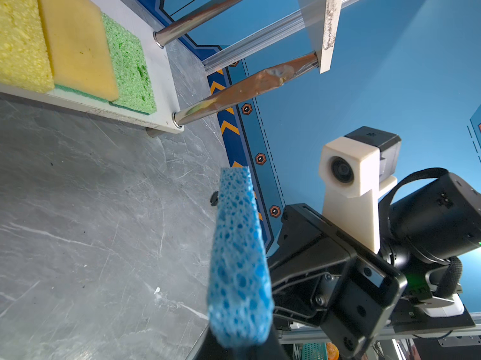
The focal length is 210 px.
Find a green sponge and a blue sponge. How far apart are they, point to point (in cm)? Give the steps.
Green sponge: at (136, 99), depth ≈ 29.6 cm
Blue sponge: at (240, 303), depth ≈ 5.8 cm
Difference across the image ≈ 18.7 cm
Depth difference = 29.6 - 5.8 = 23.8 cm
Distance = √(difference across the image² + depth difference²) = √(18.7² + 23.8²) = 30.3 cm
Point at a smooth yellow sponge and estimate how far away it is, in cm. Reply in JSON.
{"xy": [74, 32], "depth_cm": 23.0}
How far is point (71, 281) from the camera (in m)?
0.242
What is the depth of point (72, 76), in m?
0.215
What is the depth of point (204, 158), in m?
0.625
